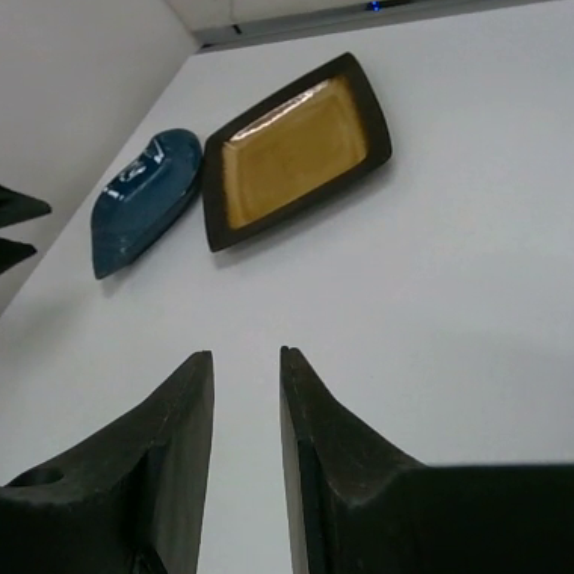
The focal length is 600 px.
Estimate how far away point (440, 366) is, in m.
0.396
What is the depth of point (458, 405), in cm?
37.4
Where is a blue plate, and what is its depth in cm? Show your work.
Location: (151, 192)
Endpoints: (92, 253), (198, 143)
Size in pixels = sqrt((198 - 92)^2 + (253 - 143)^2) = 153 px
Actual size: about 17.2 cm
Depth = focal length * actual size / size in pixels = 600 * 17.2 / 153 = 67.5 cm
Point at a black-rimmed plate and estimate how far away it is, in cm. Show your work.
Location: (296, 150)
Endpoints: (204, 198), (379, 102)
Size in pixels = sqrt((379 - 204)^2 + (198 - 102)^2) = 200 px
Actual size: about 19.7 cm
Depth = focal length * actual size / size in pixels = 600 * 19.7 / 200 = 59.1 cm
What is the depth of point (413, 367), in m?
0.406
